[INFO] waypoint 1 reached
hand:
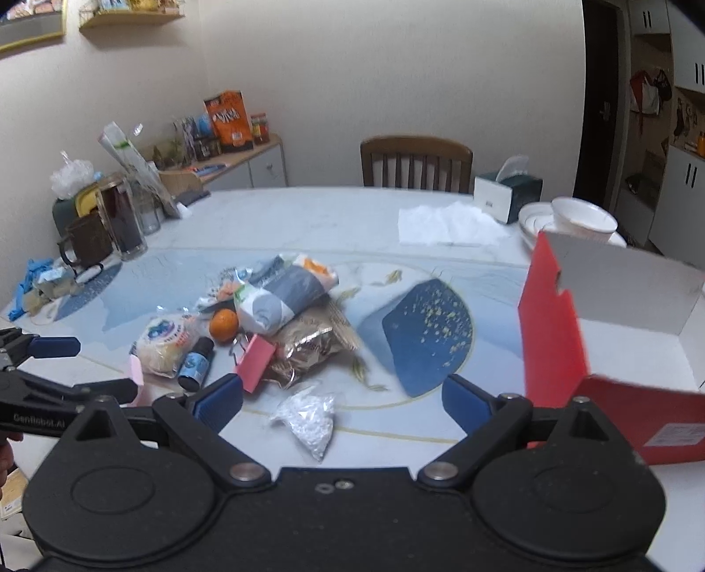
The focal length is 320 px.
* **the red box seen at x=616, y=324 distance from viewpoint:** 31.2 cm
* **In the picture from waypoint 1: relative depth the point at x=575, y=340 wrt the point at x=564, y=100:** -70.8 cm
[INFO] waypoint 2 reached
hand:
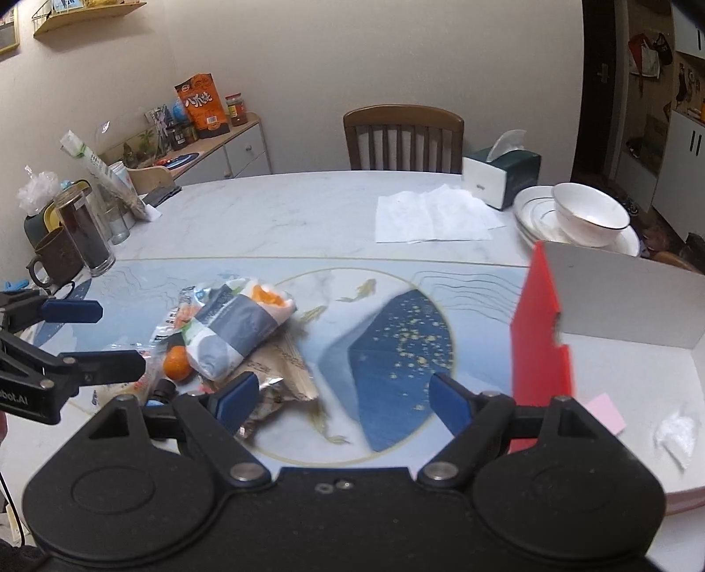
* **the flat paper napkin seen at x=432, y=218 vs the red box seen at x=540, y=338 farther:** The flat paper napkin
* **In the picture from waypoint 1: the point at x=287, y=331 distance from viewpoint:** 30.5 cm
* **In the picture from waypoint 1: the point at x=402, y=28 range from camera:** 89.7 cm
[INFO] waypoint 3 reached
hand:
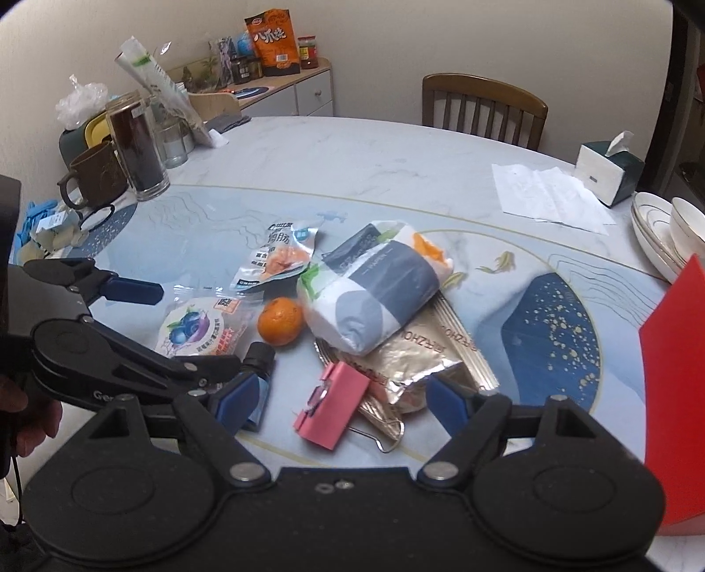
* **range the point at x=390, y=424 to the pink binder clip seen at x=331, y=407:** 3.6 cm
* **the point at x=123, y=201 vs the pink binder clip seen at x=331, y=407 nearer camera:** The pink binder clip seen at x=331, y=407
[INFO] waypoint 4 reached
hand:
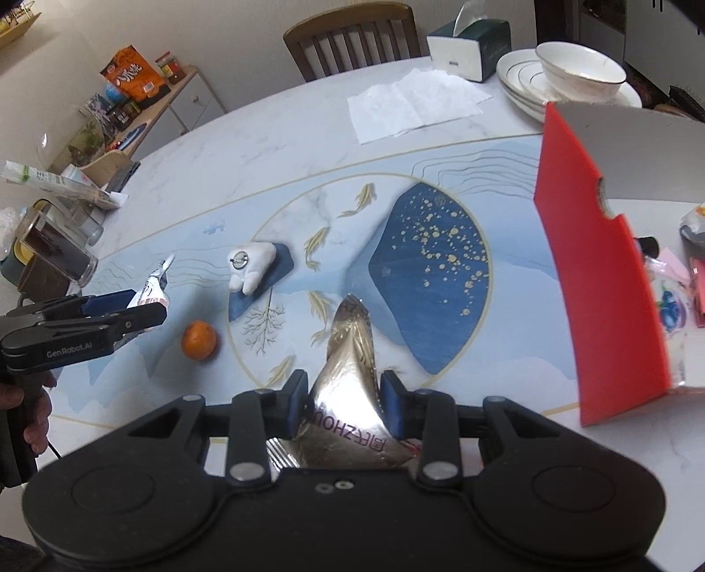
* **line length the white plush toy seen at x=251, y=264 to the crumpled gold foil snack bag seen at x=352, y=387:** 20.5 cm
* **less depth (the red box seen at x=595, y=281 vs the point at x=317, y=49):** The red box seen at x=595, y=281
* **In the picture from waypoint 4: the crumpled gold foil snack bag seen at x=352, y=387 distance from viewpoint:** 12.2 cm
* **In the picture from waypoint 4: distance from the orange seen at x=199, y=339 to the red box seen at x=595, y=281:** 30.4 cm
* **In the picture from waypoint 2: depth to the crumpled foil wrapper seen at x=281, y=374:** 25.7 cm
